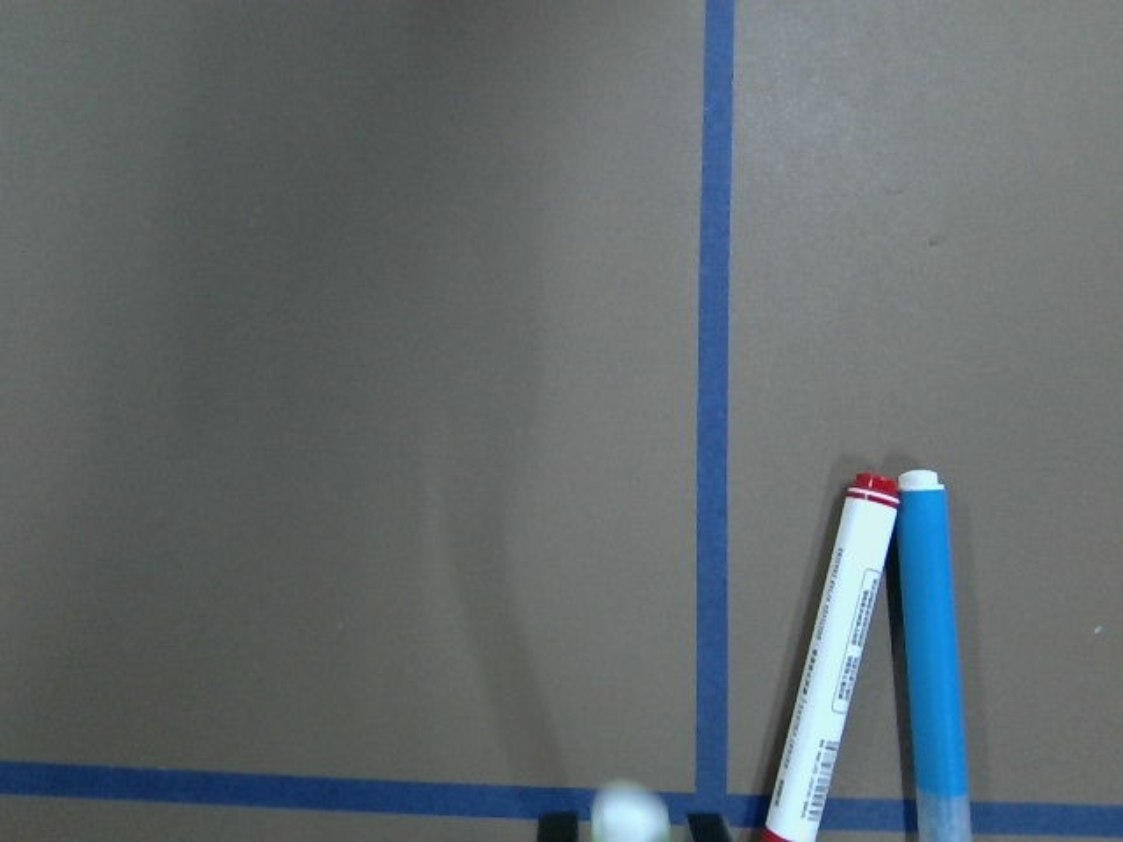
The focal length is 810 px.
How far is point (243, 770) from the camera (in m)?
0.252
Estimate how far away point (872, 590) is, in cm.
24.7
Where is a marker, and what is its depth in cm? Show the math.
Location: (867, 518)
Edges: (808, 655), (857, 667)
Apparent size = √((857 - 808)² + (667 - 655)²) = 50 px
Real size ≈ 1.5 cm
Depth = focal length × real size / apparent size = 810 × 1.5 / 50 = 24.3 cm
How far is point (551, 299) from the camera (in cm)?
26.8
